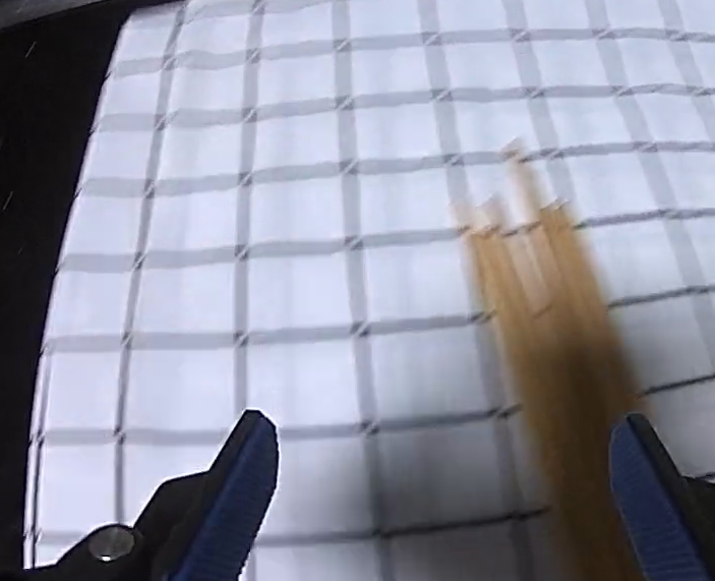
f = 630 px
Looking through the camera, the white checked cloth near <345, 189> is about 28 cm away.
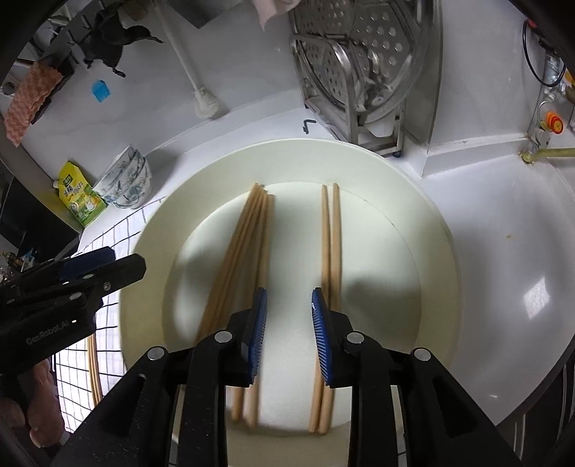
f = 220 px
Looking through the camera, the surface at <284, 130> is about 37 cm away.
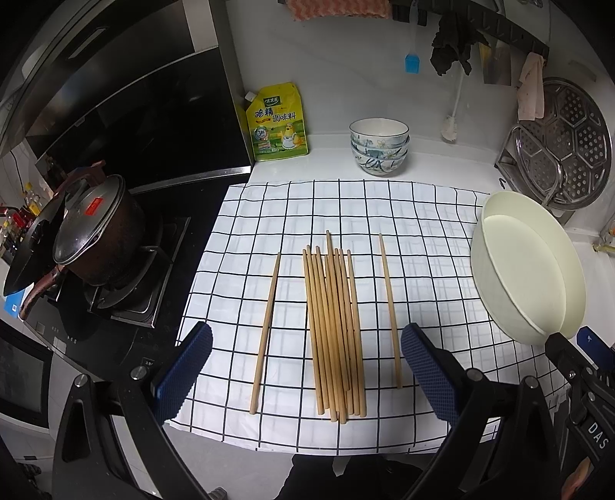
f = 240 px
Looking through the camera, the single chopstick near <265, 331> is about 30 cm away.
